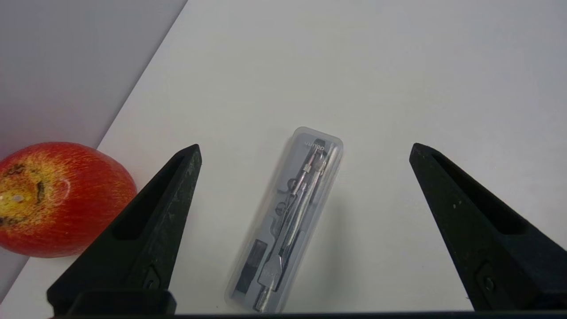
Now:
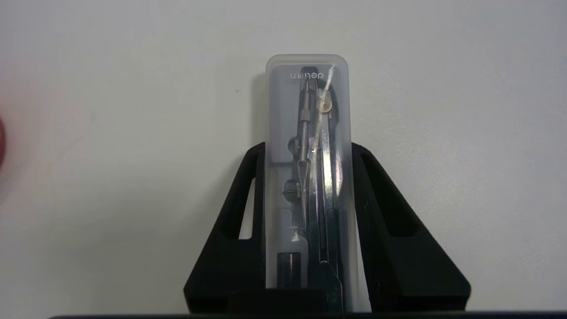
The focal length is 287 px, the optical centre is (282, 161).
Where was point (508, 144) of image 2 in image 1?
hidden
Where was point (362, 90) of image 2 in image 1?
[350, 146]
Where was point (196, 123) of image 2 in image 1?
[244, 177]
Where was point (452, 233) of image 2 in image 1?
[417, 242]
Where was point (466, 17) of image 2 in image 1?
[422, 88]
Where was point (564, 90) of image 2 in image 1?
[497, 135]
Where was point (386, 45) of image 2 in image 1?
[365, 114]
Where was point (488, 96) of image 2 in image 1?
[440, 143]
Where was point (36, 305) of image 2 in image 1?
hidden
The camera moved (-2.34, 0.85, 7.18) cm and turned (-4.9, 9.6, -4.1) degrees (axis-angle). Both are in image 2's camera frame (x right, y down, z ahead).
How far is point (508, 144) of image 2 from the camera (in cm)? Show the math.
Same point in image 1: hidden, so can't triangulate
Depth: about 13.1 cm
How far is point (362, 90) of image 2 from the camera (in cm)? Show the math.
Same point in image 1: (350, 146)
Lens distortion: small
Corrected for the turn = (350, 146) rotated by (4.9, -9.6, 4.1) degrees = (303, 125)
Disparity in x = 303 - 362 = -59 px
Pixels from centre = 303 - 282 = 21 px
Depth = (focal length * move right - pixels from centre * move ahead) / disparity = (287 * (-2.34) - 21 * 7.18) / (-59) = (-671.58 - 150.78) / (-59) = -822.36 / (-59) = 13.9 cm
